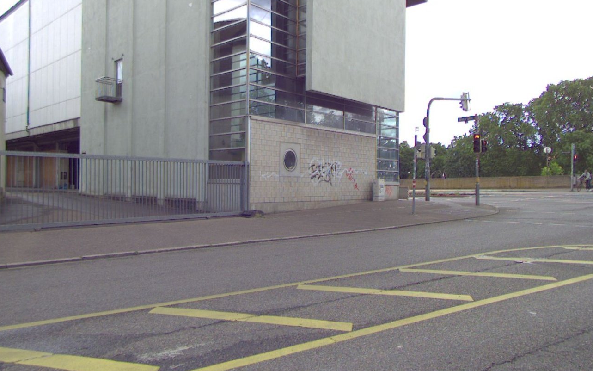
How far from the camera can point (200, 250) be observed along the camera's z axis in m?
9.21

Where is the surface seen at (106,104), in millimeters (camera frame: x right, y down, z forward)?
(-10497, -4319, 24214)

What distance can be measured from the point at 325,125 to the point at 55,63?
23.0 m

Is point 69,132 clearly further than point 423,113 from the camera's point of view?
Yes

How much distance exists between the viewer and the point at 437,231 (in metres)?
12.0

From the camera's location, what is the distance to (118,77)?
23.2 m

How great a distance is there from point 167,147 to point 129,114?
3.78 metres

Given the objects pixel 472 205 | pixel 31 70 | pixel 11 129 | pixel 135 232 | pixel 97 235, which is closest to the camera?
pixel 97 235

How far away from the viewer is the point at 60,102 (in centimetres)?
3152

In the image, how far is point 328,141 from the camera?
21644mm

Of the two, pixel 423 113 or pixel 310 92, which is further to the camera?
pixel 423 113

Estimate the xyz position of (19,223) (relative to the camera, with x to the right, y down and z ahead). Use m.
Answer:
(-7.07, 0.94, 10.97)

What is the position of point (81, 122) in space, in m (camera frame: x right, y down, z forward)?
(-12.91, -3.60, 26.05)

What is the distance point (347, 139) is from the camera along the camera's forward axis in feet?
75.1

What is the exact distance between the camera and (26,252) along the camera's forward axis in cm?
833

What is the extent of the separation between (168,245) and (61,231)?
3.25 meters

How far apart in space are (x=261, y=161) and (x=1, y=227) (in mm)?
9586

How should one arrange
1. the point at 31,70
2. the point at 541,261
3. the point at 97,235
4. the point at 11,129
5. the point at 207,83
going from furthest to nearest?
the point at 11,129, the point at 31,70, the point at 207,83, the point at 97,235, the point at 541,261

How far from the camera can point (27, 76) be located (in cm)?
3605

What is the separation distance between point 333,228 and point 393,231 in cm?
170

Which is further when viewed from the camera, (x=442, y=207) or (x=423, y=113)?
(x=423, y=113)

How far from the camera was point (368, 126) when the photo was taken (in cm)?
2458

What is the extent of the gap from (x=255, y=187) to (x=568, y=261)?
455 inches
